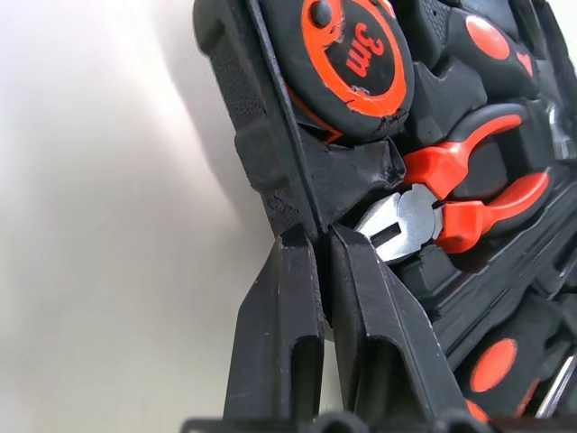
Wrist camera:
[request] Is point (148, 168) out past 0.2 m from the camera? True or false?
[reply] False.
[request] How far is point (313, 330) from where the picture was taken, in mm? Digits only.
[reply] 60
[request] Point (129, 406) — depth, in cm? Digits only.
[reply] 9.7
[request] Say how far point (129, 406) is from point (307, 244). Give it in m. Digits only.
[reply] 0.069
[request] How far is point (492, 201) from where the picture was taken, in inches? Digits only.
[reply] 6.0
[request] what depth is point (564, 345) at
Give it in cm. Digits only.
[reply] 15.7
